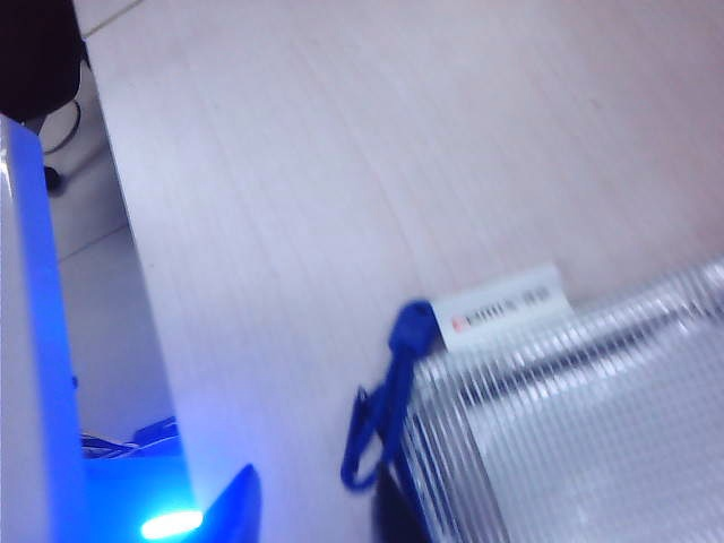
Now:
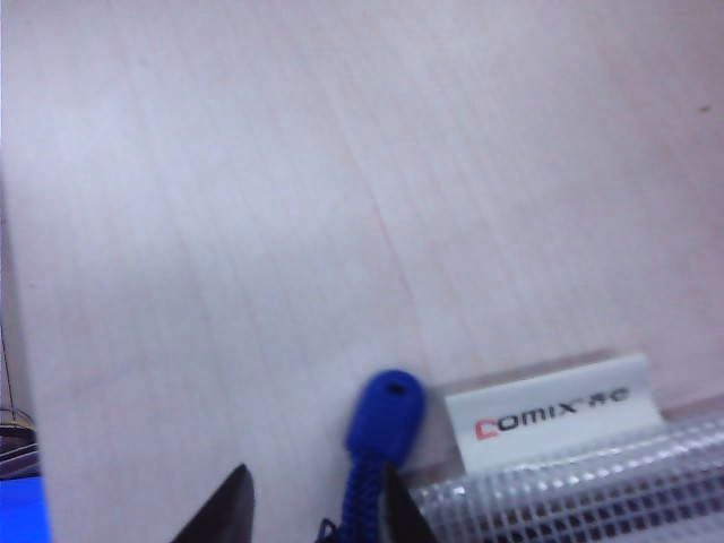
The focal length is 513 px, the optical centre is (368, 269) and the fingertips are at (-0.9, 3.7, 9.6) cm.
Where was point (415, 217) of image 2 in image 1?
[410, 195]
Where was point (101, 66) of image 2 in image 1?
[184, 110]
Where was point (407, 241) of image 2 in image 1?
[405, 212]
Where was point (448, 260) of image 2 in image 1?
[432, 221]
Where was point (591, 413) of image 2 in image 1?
[526, 306]
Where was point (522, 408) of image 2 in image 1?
[480, 306]
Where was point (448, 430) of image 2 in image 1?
[437, 328]
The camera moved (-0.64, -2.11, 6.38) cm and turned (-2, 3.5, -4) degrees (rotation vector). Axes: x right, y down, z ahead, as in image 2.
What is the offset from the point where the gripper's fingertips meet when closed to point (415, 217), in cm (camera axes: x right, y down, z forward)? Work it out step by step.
Match in image 1: (410, 195)
Lens distortion: small
Without the rotation = (410, 195) rotated by (2, -3.5, 4) degrees = (384, 179)
Shift in y = 179 − 217 = -38 px
Pixels from centre = 179 − 269 = -90 px
Depth = (focal length × move down − pixels from centre × move ahead) ÷ shift = (513 × (-2.11) − (-90) × 6.38) ÷ (-38) = (-1082.43 − (-574.2)) ÷ (-38) = -508.23 ÷ (-38) = 13.4 cm
Right of the camera = (x − centre x) × depth ÷ focal length = (415 − 368) × 13.4 ÷ 513 = 1.2 cm
Down from the camera = (y − centre y) × depth ÷ focal length = (217 − 269) × 13.4 ÷ 513 = -1.4 cm
Offset = (right, down, depth) − fingertips = (1.2, -1.4, 13.4) − (-0.9, 3.7, 9.6) = (2.1, -5.1, 3.8) cm
Would closing now pinch that exact spot? no
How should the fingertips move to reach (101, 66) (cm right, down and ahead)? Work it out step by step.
Match in image 1: (184, 110)
Lens distortion: small
Without the rotation = (184, 110) rotated by (2, -3.5, 4) degrees = (158, 72)
Shift in x = 158 − 101 = 57 px
Pixels from centre = 158 − 368 = -210 px
Depth = (focal length × move right − pixels from centre × move ahead) ÷ shift = (513 × (-0.64) − (-210) × 6.38) ÷ 57 = (-328.32 − (-1339.8)) ÷ 57 = 1011.48 ÷ 57 = 17.7 cm
Right of the camera = (x − centre x) × depth ÷ focal length = (101 − 368) × 17.7 ÷ 513 = -9.2 cm
Down from the camera = (y − centre y) × depth ÷ focal length = (66 − 269) × 17.7 ÷ 513 = -7.0 cm
Offset = (right, down, depth) − fingertips = (-9.2, -7.0, 17.7) − (-0.9, 3.7, 9.6) = (-8.3, -10.7, 8.1) cm
Would closing now pinch that exact spot? no
